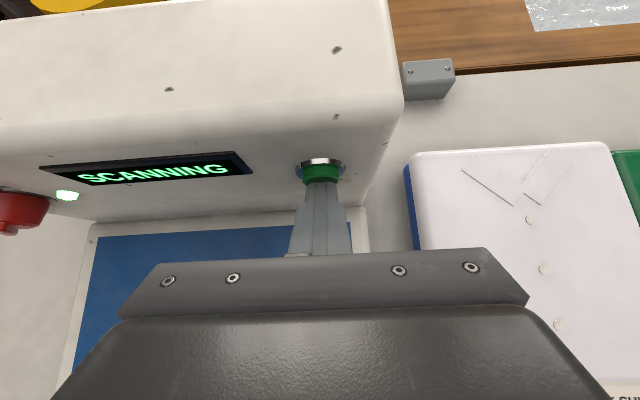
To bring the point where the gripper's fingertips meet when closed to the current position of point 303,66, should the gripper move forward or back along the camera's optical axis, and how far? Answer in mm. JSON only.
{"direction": "back", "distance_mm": 52}

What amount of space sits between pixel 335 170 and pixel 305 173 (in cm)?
2.0

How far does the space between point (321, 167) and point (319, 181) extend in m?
0.012

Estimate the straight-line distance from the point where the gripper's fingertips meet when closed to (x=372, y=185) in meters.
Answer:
0.178

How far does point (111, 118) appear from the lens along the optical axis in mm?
112

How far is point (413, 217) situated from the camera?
0.943 feet

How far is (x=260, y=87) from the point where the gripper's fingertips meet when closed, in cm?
7.9

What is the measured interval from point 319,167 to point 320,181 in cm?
1.2

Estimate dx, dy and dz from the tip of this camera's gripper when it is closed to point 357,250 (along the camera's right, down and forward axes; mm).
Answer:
(39, 59, 89)

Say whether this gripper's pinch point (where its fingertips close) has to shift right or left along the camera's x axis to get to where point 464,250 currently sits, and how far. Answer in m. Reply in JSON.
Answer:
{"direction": "right", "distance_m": 0.044}

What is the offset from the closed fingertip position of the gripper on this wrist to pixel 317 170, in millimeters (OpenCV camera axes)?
(-3, -15, -15)

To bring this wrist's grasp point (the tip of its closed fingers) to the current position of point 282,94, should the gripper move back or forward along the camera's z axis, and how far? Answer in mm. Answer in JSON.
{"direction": "back", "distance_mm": 55}

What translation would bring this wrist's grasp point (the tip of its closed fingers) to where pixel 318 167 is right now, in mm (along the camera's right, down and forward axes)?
(-3, -17, -15)

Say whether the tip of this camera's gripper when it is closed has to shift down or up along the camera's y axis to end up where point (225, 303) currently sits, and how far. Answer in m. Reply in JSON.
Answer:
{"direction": "down", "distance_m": 0.032}

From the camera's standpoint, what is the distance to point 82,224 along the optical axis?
34.1cm

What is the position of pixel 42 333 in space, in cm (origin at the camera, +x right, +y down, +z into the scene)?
(-36.5, 17.6, 30.5)

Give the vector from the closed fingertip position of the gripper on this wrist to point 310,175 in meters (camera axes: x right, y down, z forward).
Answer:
(-0.008, -0.012, -0.014)

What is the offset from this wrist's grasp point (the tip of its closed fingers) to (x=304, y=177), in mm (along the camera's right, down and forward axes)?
(-12, -11, -10)

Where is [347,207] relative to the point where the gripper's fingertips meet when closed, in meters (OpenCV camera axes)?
(0.030, 0.012, 0.104)

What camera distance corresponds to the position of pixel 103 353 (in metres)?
0.054
